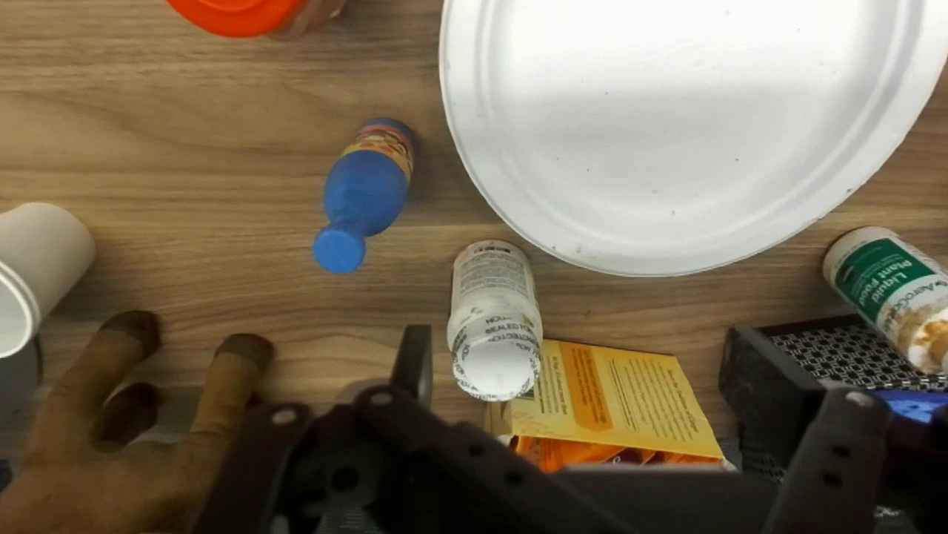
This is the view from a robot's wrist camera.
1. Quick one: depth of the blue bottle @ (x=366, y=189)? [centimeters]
20.2 centimeters.
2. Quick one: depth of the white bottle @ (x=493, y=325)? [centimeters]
23.6 centimeters.
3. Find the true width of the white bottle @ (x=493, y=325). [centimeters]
4.3 centimeters.
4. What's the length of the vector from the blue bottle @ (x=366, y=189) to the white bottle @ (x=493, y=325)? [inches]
3.1 inches.
